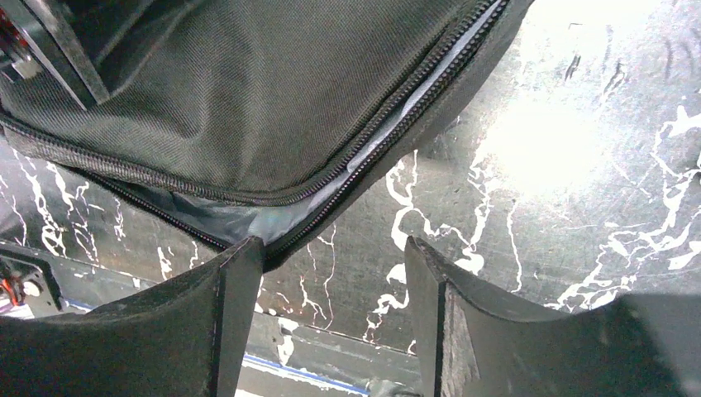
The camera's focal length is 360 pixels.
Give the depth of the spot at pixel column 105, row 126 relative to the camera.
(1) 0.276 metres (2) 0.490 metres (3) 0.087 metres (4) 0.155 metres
4

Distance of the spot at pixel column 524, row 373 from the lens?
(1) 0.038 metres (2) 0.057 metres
2

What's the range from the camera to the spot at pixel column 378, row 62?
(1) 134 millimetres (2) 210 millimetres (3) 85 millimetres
1

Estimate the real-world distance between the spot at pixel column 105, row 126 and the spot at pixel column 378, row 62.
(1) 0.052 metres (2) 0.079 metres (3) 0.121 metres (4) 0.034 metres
3

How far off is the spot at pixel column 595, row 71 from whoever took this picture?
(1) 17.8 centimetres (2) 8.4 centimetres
1

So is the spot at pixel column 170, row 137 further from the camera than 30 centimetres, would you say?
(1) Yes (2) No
2

